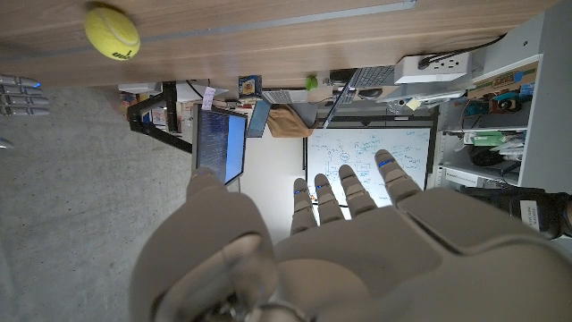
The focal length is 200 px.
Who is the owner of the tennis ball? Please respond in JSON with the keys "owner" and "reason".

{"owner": null, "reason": "The photograph does not show who owns the tennis ball, so this cannot be determined."}

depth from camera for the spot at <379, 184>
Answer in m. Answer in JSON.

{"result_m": 2.01}

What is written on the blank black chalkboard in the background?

The board in the background is not a blank black chalkboard but a whiteboard with writing on it.

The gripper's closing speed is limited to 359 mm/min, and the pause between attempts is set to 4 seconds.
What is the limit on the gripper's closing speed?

359 mm/min

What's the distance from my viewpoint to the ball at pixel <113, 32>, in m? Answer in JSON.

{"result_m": 0.30}

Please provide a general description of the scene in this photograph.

The photograph shows a cluttered indoor workspace with the image appearing upside down, so that a wooden surface runs along the top and a grey floor lies at the left. A large grey robotic hand fills the lower foreground, and a tennis ball is near the upper left corner. Beyond the hand are a screen, a whiteboard covered in writing, and shelves holding assorted items.

